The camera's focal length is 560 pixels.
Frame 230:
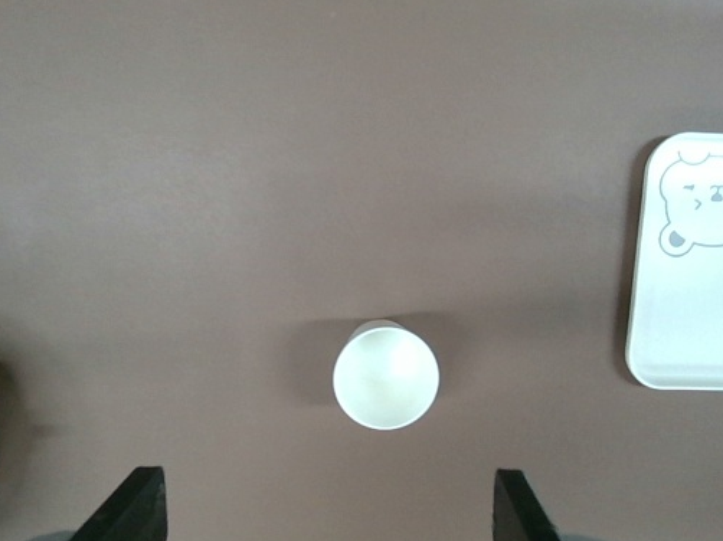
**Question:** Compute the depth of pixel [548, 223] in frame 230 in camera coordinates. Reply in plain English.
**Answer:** Roughly 47.9 centimeters.

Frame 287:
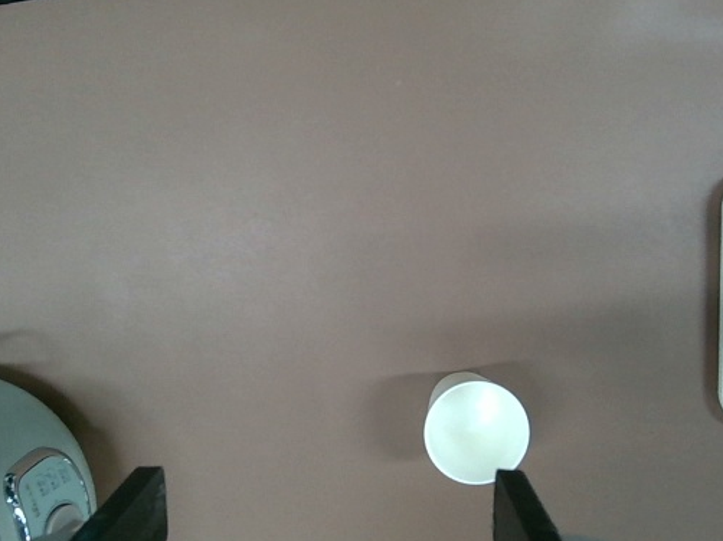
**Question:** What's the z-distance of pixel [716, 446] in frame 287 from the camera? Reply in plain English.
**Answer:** Its depth is about 47.4 centimeters.

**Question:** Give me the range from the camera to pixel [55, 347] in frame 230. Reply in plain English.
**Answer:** 48.2 centimeters or so.

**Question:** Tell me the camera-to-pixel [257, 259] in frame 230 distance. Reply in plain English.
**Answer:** 47.7 centimeters, roughly.

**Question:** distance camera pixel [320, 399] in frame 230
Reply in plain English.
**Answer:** Roughly 49.3 centimeters from the viewpoint.

